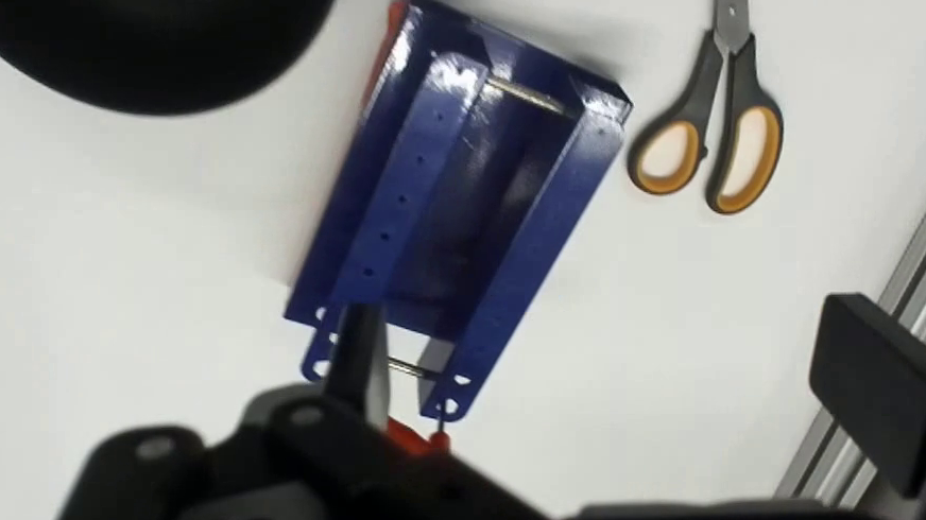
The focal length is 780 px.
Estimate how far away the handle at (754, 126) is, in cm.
49.4
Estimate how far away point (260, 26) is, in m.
0.39
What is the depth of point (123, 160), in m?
0.43
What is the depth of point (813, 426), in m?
0.63
